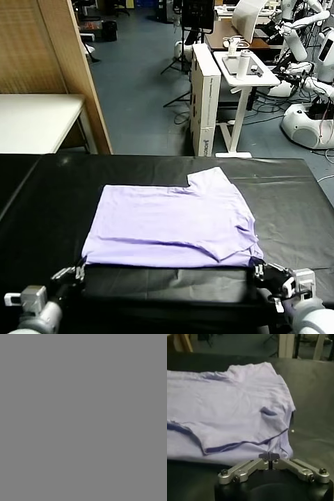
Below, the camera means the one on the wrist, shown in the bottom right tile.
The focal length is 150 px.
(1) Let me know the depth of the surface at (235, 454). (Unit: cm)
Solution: Roughly 26.7 centimeters.
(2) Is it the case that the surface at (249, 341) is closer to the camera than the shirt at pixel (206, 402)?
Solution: No.
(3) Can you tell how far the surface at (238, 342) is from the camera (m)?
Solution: Roughly 3.251 meters.
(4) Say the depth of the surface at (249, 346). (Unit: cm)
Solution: Roughly 306.8 centimeters.
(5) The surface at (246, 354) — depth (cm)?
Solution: Roughly 274.7 centimeters.
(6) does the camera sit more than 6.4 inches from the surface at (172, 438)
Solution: Yes.
